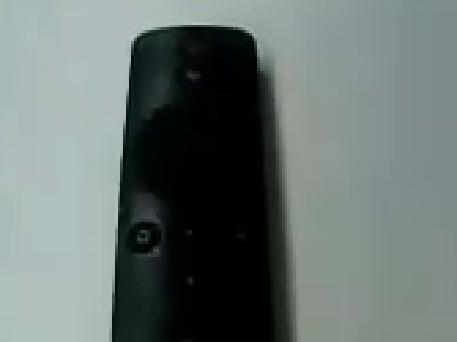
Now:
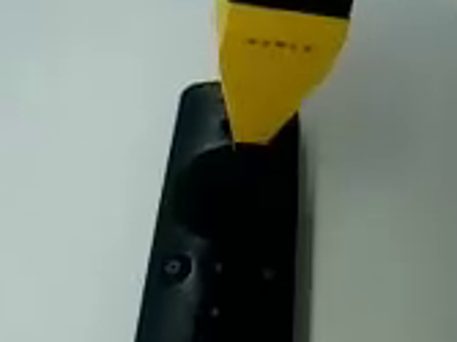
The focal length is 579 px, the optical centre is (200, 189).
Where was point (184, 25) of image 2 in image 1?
out of view
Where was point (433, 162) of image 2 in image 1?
[428, 68]
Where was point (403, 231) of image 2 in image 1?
[403, 146]
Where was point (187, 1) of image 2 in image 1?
out of view
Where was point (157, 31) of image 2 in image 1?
out of view
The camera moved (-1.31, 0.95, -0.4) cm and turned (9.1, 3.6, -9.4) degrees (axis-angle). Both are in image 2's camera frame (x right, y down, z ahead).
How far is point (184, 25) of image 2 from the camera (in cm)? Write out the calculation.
Same point in image 1: out of view, so can't triangulate
Estimated depth ≈ 21.7 cm
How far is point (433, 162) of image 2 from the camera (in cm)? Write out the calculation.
Same point in image 1: (428, 68)
Lens distortion: too large to triangulate
Estimated depth ≈ 17.7 cm
